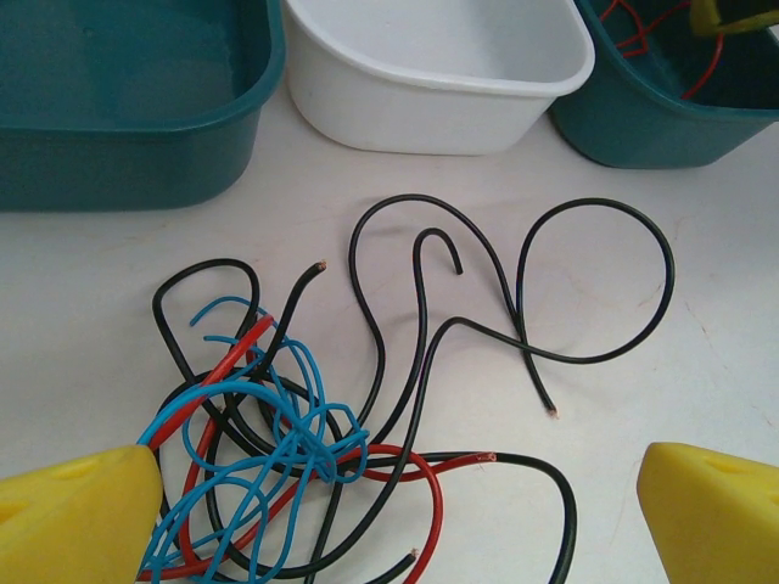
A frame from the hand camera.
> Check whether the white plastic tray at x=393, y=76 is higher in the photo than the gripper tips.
Yes
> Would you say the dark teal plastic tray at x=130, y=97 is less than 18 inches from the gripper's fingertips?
Yes
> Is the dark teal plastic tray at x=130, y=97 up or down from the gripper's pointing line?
Up
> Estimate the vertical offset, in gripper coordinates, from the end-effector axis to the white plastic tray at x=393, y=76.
2.6 inches up
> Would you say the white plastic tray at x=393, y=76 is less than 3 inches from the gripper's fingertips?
No
